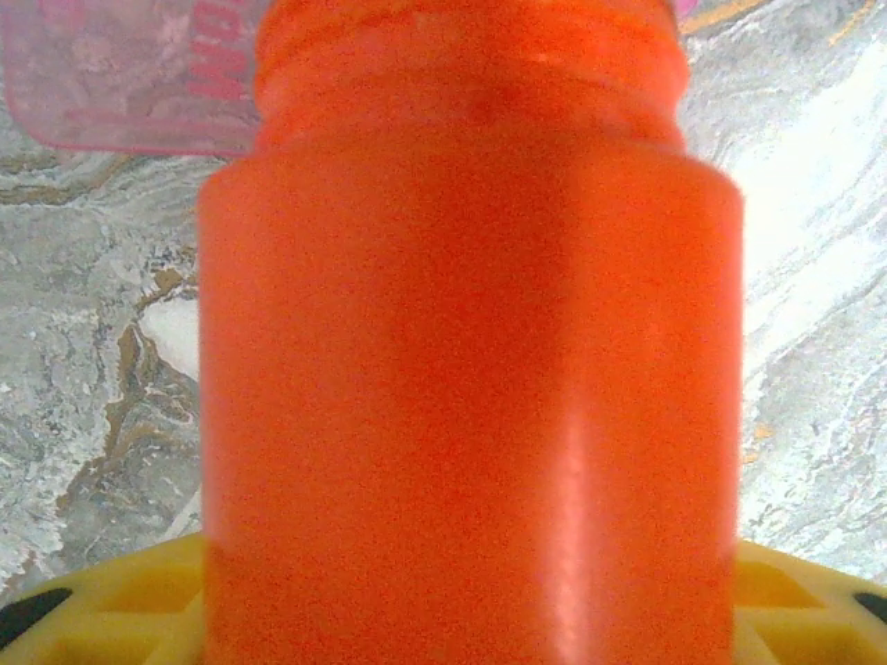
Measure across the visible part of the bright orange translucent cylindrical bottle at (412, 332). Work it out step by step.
Real span ≈ 5.6 cm
Edges: (201, 332), (739, 332)
Span in pixels = 739 − 201 = 538 px
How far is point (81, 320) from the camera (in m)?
0.115
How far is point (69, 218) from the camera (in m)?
0.105
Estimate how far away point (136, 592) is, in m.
0.065
